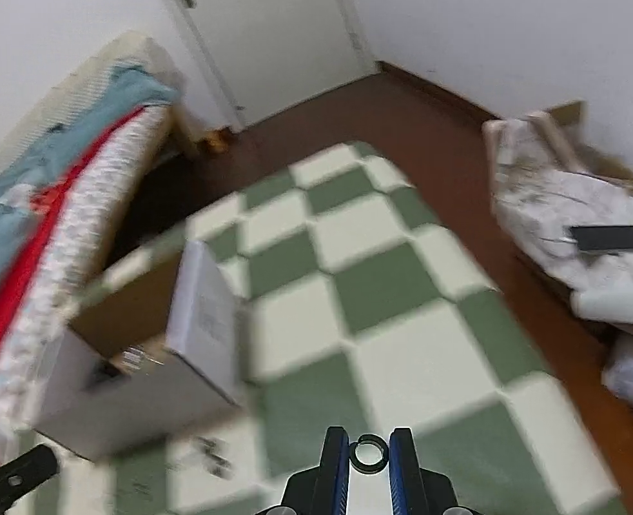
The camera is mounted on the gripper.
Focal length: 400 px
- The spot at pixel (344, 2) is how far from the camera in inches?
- It's 78.9 inches away.
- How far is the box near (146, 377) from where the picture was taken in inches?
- Approximately 9.2 inches.
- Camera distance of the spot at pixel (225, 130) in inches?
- Roughly 92.3 inches from the viewpoint.
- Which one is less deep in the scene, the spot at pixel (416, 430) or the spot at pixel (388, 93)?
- That's the spot at pixel (416, 430).
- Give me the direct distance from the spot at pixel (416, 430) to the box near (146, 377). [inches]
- approx 6.8 inches
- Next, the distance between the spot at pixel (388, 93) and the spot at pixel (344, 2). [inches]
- That's roughly 27.3 inches.
